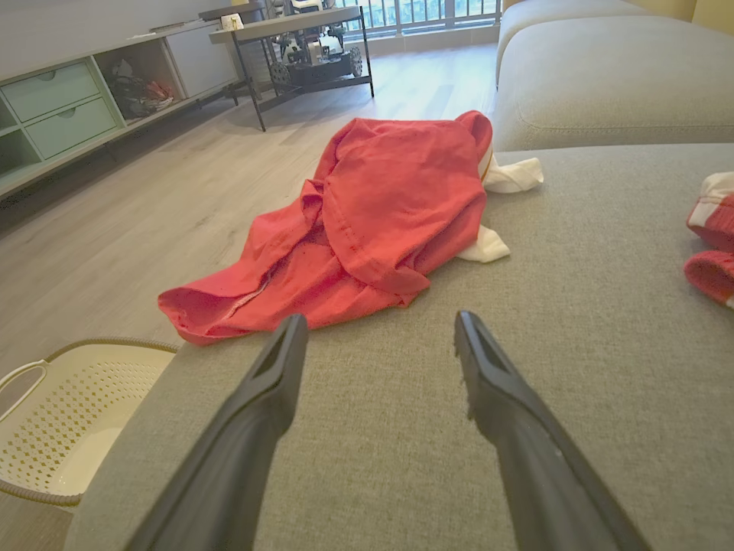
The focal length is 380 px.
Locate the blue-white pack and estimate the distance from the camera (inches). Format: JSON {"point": null, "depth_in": null}
Estimate the distance from the camera to the point at <460, 205>. Use inches. Format: JSON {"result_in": 10.1}
What is the distance between the point at <328, 65> and the point at <93, 209>, measured point to point (inches)? Format: JSON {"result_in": 62.5}
Could you work out the distance between the low cabinet at pixel <42, 115> and the point at <280, 141> (inches)? Format: JSON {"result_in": 36.4}
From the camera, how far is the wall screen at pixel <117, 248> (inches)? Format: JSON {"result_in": null}
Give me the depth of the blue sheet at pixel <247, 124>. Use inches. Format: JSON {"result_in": null}
